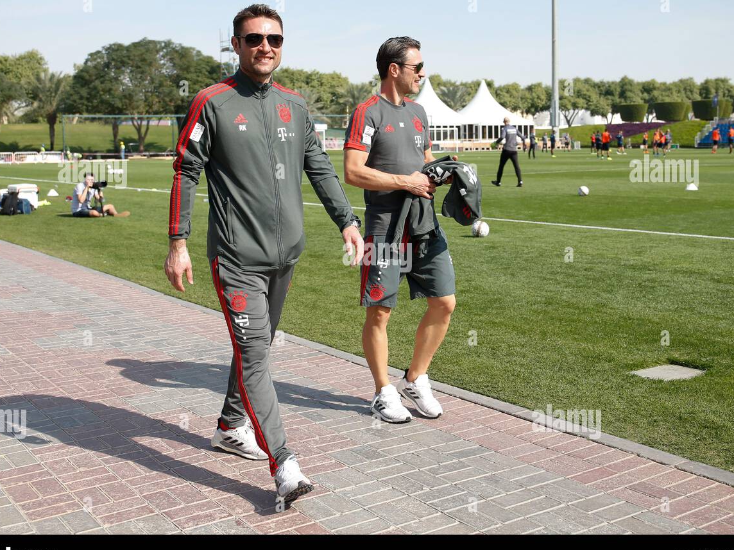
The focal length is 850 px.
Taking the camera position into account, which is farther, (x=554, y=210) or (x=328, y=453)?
(x=554, y=210)

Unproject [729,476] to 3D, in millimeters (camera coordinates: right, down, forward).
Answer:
(1785, 994, 4135)

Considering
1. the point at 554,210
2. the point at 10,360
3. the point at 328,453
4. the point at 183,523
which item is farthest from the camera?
the point at 554,210

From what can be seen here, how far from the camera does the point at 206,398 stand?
5.74 meters

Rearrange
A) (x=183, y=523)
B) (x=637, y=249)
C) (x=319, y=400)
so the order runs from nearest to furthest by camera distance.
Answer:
(x=183, y=523)
(x=319, y=400)
(x=637, y=249)

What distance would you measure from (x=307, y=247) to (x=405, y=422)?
325 inches

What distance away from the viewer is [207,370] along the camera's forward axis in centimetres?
645

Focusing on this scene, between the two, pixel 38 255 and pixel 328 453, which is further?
pixel 38 255

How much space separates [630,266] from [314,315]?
437 cm

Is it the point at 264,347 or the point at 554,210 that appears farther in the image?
the point at 554,210

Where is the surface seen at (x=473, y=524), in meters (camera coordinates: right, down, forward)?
(0.47, 1.09, 3.69)

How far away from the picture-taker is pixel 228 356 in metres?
6.85

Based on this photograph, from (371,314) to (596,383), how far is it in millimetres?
1740

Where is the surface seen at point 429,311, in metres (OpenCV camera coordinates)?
(0.39, 0.23, 5.31)

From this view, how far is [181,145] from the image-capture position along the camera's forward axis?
3940 millimetres

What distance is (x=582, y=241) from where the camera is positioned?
42.2 feet

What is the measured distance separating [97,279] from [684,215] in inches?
432

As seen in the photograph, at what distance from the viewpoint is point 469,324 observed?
25.2ft

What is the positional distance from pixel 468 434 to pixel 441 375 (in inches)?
49.2

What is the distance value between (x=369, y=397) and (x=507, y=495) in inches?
73.7

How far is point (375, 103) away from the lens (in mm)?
5036

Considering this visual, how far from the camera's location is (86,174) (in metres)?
19.3

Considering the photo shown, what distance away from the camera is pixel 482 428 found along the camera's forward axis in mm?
5001
